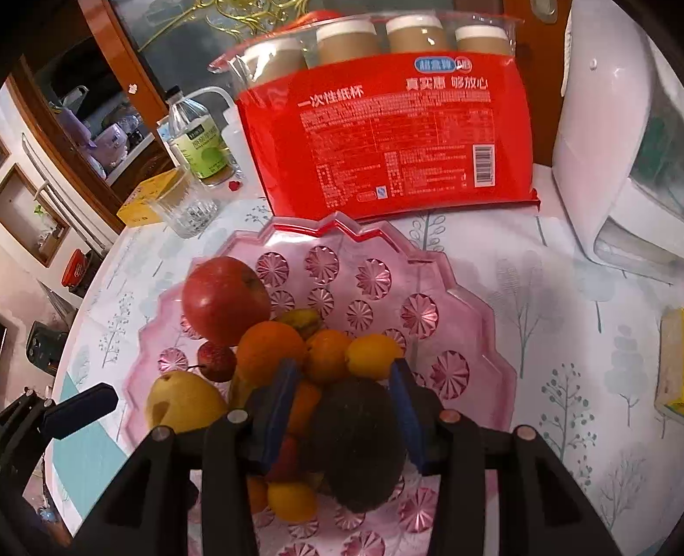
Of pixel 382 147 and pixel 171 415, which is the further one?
pixel 382 147

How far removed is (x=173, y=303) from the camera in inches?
7.83

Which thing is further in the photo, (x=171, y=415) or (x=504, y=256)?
(x=504, y=256)

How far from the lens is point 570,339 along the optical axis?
0.163 metres

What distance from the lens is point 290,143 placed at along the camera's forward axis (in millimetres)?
211

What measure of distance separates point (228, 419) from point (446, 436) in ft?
0.227

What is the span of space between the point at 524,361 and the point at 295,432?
7.07 inches

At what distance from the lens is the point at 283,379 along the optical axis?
0.099 m

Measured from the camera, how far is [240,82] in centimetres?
19.5

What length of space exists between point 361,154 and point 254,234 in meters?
0.112

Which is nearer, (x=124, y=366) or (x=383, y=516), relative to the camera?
(x=383, y=516)

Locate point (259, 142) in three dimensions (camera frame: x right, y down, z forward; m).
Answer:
(-0.076, -0.127, 0.217)

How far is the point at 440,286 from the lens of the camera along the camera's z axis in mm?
154

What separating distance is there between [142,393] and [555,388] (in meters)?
0.338

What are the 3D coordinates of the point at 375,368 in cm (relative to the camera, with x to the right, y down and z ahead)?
(2.0, 5.4, 15.2)

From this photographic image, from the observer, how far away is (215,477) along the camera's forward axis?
0.048 meters

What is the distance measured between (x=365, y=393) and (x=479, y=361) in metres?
0.066

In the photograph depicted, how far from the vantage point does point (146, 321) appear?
0.929ft

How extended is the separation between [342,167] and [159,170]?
1.434 m

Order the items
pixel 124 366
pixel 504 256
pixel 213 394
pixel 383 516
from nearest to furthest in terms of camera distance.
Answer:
1. pixel 383 516
2. pixel 213 394
3. pixel 504 256
4. pixel 124 366

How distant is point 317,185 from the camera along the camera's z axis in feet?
0.766

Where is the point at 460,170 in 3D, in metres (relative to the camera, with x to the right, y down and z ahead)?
(0.106, -0.099, 0.212)

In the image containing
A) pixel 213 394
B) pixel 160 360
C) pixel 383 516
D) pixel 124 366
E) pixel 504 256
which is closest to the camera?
pixel 383 516
